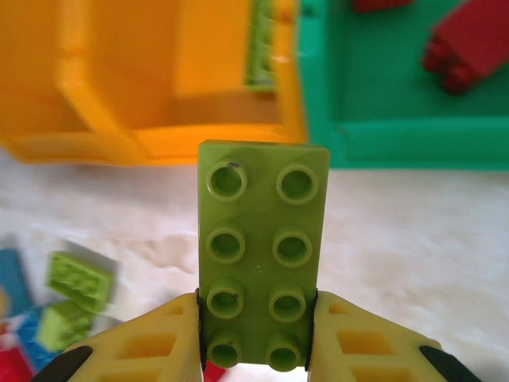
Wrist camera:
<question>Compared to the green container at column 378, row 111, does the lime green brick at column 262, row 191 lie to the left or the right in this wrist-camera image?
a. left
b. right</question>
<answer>a. left</answer>
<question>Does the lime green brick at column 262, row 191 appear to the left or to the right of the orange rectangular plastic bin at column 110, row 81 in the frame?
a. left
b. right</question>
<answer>b. right</answer>
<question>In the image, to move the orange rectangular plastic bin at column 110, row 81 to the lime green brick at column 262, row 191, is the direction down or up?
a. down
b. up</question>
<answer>a. down</answer>
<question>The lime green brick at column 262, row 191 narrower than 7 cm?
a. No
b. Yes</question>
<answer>b. Yes</answer>
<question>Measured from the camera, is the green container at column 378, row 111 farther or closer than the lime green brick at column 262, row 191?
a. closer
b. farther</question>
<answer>b. farther</answer>
